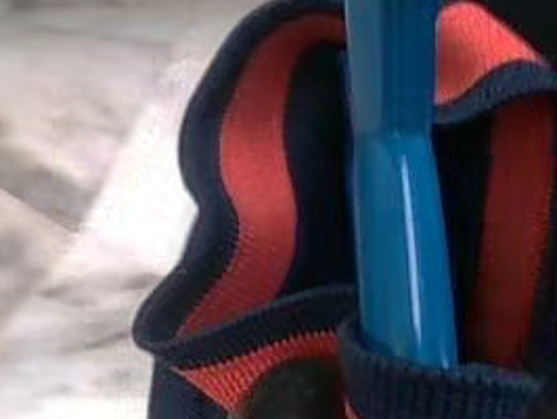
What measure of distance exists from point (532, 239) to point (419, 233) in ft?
0.084

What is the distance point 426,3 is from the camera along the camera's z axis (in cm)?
6.9

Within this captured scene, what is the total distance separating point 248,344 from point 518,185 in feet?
0.111

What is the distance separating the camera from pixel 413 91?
0.071 m

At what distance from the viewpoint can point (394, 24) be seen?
0.225ft

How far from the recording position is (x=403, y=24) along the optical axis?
6.9cm

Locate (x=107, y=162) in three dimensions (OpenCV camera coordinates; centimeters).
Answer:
(-21.8, -5.6, 111.9)

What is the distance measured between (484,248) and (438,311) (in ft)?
0.091

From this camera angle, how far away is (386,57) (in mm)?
70

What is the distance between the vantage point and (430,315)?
66 millimetres

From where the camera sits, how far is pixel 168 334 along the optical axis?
4.20 inches

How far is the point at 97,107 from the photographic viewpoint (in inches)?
46.81

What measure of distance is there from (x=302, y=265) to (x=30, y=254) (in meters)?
0.952

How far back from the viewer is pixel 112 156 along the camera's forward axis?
1.125 m

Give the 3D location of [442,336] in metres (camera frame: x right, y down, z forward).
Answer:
(0.013, 0.010, 0.066)

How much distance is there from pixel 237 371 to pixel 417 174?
0.036m

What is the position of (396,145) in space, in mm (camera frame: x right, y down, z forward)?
(10, -5, 71)
